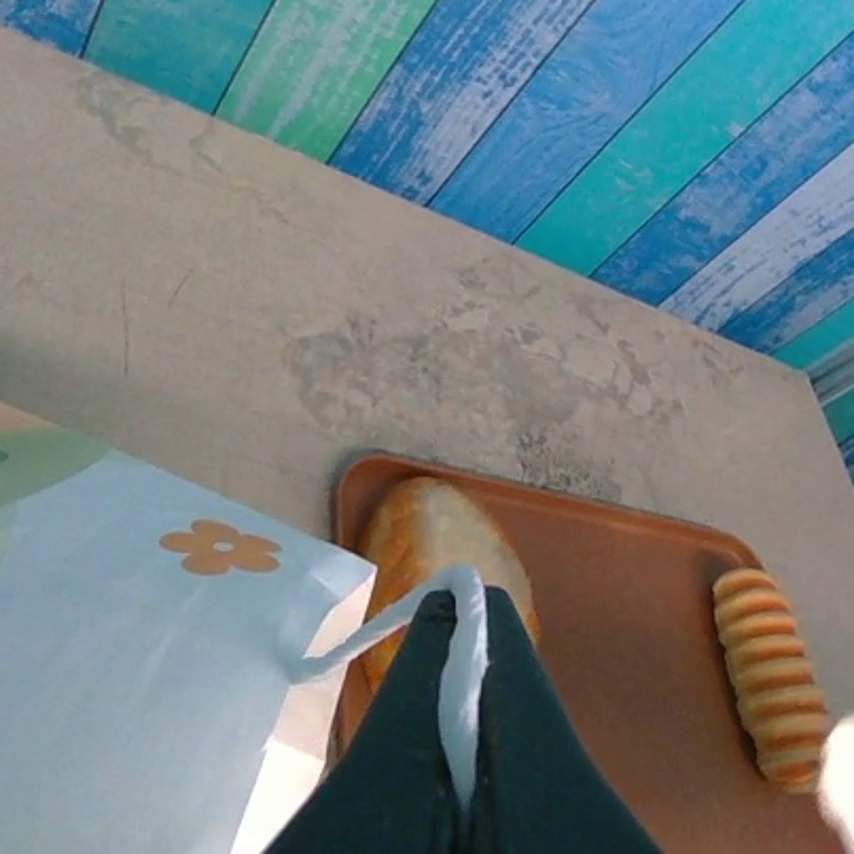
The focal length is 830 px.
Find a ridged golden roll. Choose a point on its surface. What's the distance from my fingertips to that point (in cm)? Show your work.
Where the fingertips would meet: at (464, 633), depth ≈ 9.5 cm
Ridged golden roll: at (783, 706), depth ≈ 53.5 cm
Forward = object depth - fingertip depth = 53.5 - 9.5 = 44.0 cm
Right of the fingertips ≈ 21.0 cm
Down from the fingertips ≈ 20.1 cm
Straight-line distance = √(forward² + right² + down²) = √(44.0² + 21.0² + 20.1²) = 52.7 cm
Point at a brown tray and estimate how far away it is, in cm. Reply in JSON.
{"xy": [621, 577], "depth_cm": 56.5}
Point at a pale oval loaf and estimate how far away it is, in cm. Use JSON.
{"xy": [429, 526], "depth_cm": 42.6}
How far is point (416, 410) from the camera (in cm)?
54.3
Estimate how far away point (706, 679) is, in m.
0.56
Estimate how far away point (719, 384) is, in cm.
80.4
